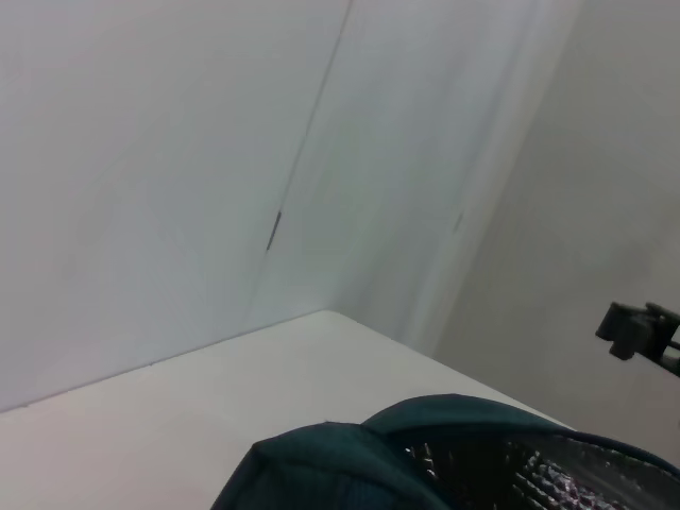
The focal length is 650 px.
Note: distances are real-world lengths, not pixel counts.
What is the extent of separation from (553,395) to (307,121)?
1.252 meters

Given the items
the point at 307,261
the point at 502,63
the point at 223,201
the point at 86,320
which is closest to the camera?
the point at 86,320

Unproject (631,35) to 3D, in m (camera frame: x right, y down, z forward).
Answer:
(0.692, -0.516, 1.514)

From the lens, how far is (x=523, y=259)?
1.641m

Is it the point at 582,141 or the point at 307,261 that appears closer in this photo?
the point at 307,261

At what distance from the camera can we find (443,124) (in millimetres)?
992

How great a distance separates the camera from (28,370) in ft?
1.423

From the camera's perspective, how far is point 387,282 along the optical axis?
1069mm

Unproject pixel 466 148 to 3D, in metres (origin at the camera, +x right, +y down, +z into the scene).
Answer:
(0.241, -0.198, 1.166)

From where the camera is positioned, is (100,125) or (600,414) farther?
(600,414)

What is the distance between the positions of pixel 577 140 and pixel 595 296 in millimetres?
380

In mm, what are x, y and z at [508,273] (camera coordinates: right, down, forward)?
(448, 40, 1658)

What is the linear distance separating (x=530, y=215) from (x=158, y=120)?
4.370ft

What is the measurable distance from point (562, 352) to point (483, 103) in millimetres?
757

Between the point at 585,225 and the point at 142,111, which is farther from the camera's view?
the point at 585,225

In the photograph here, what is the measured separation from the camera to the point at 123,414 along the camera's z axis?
0.476 metres

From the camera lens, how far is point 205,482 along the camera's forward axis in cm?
43.6

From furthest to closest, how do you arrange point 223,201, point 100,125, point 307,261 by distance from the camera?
point 307,261
point 223,201
point 100,125

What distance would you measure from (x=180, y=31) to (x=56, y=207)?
0.462 ft

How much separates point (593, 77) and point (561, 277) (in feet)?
1.594

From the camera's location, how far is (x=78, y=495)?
0.381 metres

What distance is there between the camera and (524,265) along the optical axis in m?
1.640

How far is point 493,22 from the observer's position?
39.37 inches
